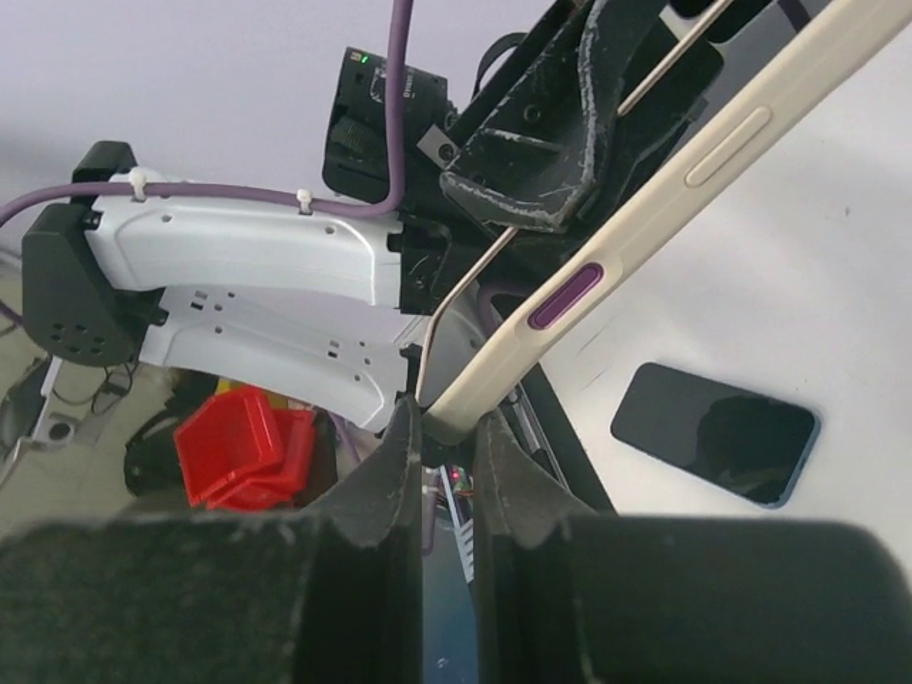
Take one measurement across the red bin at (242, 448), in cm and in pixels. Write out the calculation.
Real span ≈ 21.1 cm
Edge pixels: (175, 448), (314, 448)
Span in pixels = 314 − 175 = 139 px
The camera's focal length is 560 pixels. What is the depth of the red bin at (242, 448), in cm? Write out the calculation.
Depth = focal length × real span / span in pixels = 560 × 21.1 / 139 = 85.0 cm
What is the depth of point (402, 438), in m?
0.114
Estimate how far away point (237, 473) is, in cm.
75.2
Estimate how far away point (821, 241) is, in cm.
40.7
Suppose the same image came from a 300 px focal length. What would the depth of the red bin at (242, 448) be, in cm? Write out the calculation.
Depth = focal length × real span / span in pixels = 300 × 21.1 / 139 = 45.5 cm
